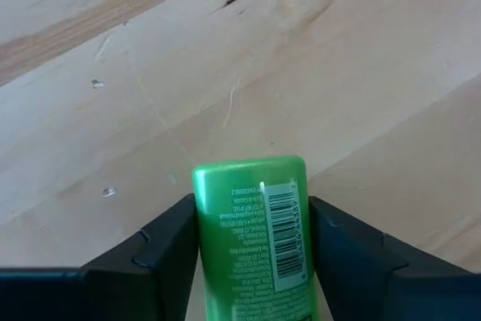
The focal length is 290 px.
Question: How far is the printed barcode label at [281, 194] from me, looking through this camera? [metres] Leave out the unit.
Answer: 0.078

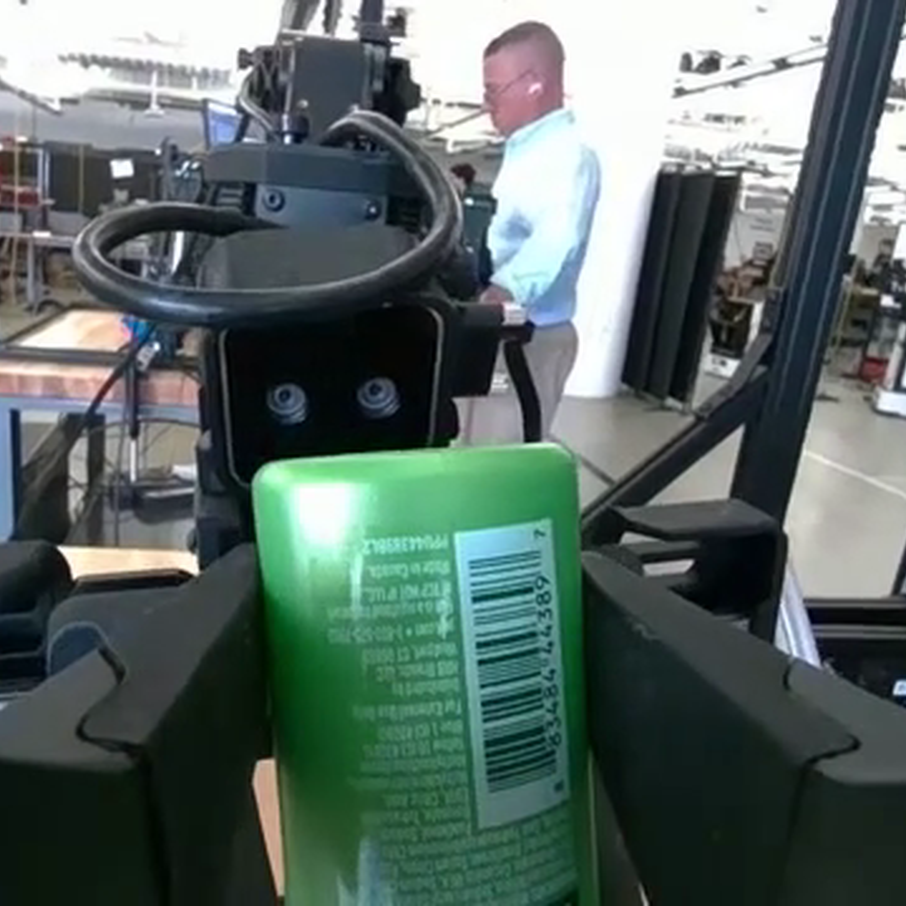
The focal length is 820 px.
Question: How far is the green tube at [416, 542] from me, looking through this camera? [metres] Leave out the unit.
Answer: 0.089

